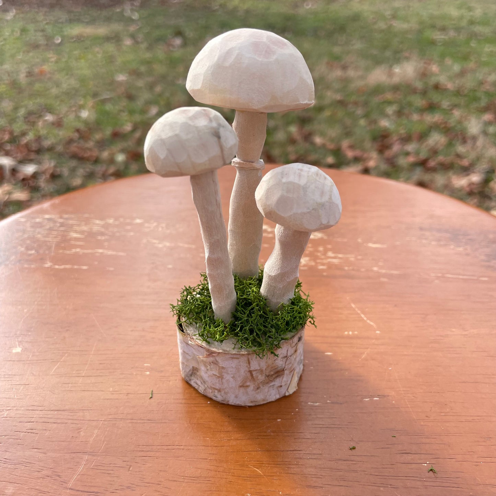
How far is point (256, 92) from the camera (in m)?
0.162
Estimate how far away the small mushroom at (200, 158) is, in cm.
14.8
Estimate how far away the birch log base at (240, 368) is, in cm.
20.5
